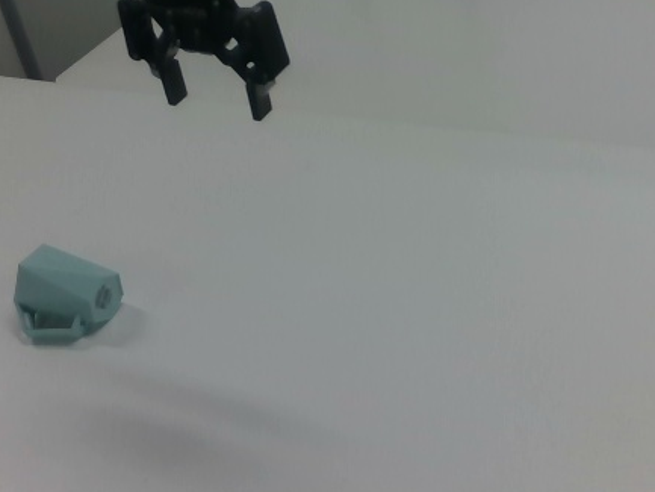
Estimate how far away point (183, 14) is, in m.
0.738
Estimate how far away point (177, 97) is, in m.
0.813
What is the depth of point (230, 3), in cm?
72.7
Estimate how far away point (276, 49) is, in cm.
73.6
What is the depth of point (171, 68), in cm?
79.9
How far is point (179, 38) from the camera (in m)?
0.757
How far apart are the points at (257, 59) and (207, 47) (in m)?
0.049
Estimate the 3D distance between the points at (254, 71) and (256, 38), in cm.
3.6
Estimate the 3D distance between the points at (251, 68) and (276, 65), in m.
0.021
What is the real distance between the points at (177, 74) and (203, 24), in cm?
9.3
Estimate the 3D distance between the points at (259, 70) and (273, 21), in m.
0.040
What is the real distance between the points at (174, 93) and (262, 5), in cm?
14.2
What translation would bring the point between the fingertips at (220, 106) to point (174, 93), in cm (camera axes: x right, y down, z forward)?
-4.1, -1.3, 1.0
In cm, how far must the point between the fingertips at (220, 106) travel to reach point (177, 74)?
4.9
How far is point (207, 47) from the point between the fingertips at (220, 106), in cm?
6.8
